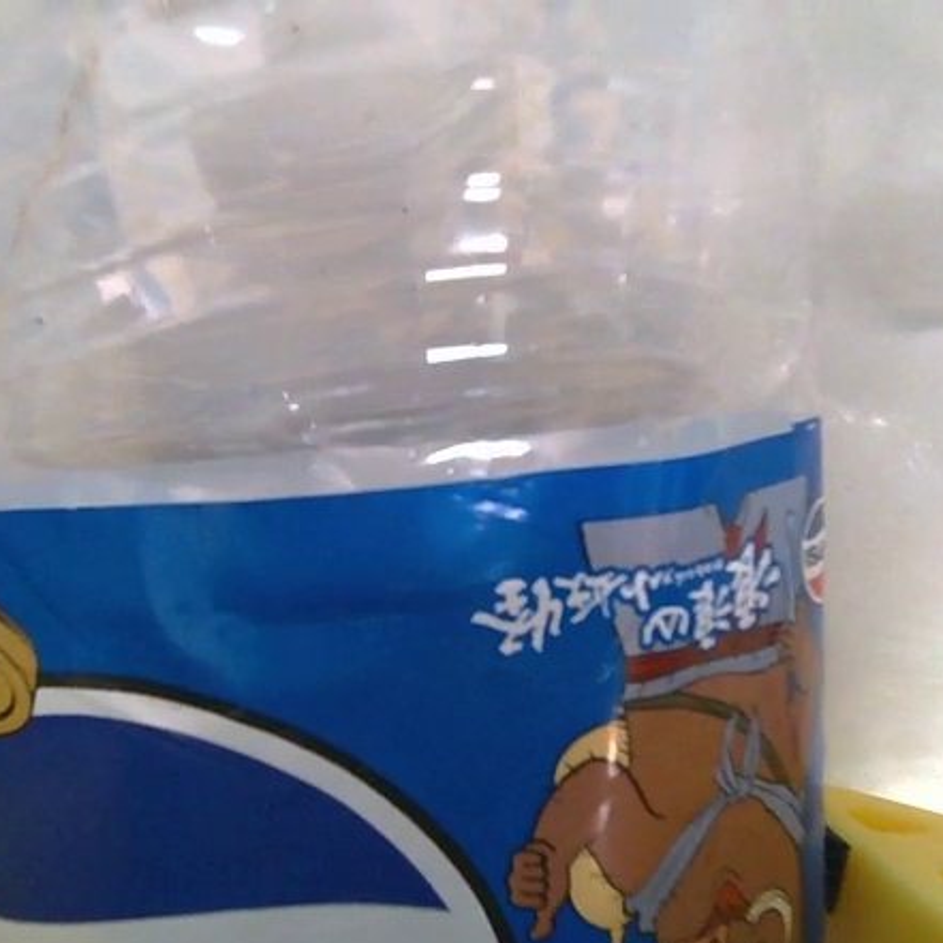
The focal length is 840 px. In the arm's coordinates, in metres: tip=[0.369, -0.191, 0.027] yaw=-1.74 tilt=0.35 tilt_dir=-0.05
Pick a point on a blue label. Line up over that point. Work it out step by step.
Blue label: pixel (439, 753)
Spot straight below the gripper: (403, 789)
Offset right in the picture ≈ 0.005 m
Offset up in the picture ≈ 0.024 m
Picture right, in the arm's axes = (cos(yaw), sin(yaw)) = (cos(-1.74), sin(-1.74)) = (-0.168, -0.986)
Picture up, in the arm's axes = (-sin(yaw), cos(yaw)) = (0.986, -0.168)
Move = offset right × picture right + offset up × picture up = 0.005 × (-0.168, -0.986) + 0.024 × (0.986, -0.168) = (0.023, -0.009) m
Goal = tip + move = (0.369, -0.191) + (0.023, -0.009) = (0.392, -0.200) m
Length of the move = √(0.023² + (-0.009)²) = 0.025 m
Lined up before moving (within 0.02 m)? 0.025 ≥ 0.02, so no
